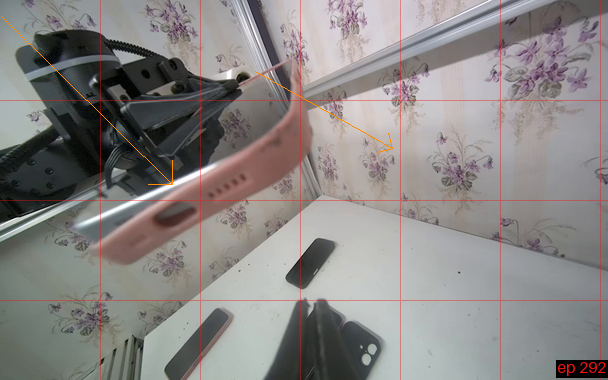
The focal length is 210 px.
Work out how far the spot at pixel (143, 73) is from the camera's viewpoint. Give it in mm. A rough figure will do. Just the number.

182

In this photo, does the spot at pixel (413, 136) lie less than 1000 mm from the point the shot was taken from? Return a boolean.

true

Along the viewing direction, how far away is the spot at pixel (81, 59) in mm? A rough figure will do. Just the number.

200

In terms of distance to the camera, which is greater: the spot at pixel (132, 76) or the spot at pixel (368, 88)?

spot at pixel (368, 88)

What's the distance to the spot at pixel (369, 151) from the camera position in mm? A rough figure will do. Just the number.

643

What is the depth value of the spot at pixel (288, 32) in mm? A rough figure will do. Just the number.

680

